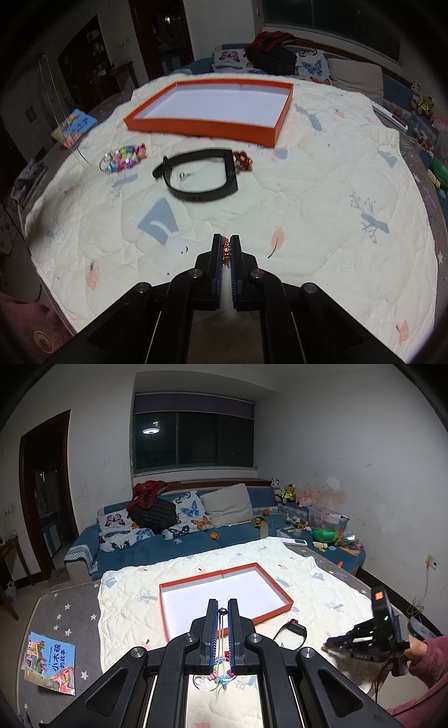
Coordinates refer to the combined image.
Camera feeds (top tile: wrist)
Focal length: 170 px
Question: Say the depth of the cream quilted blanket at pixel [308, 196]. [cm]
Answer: 15.6 centimetres or so.

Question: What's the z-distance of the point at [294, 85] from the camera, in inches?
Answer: It's roughly 13.8 inches from the lens.

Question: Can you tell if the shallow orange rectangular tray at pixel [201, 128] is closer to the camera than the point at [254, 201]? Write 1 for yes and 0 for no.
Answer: 0

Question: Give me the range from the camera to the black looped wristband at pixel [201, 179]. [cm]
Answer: It's 18.6 centimetres away.

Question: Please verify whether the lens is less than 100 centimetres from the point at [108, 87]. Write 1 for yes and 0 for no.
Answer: 0

